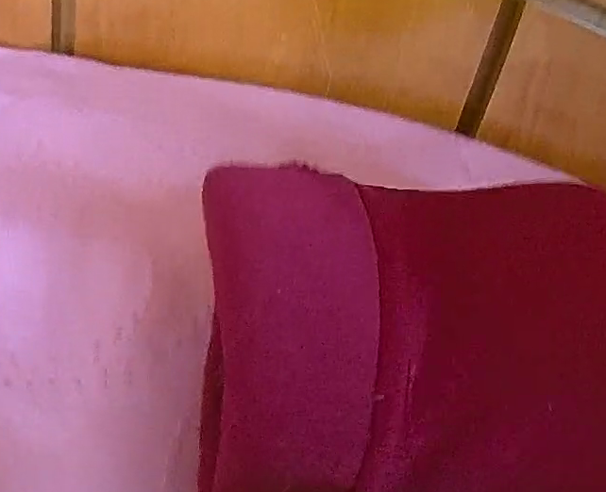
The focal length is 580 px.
Locate a red garment with one point.
Answer: (529, 386)
what is distance between the spot at pixel (442, 147) and the spot at pixel (476, 425)
Answer: 34.7 cm
What's the camera's distance to the spot at pixel (382, 427)?
Answer: 14.7 cm
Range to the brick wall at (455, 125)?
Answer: not in frame
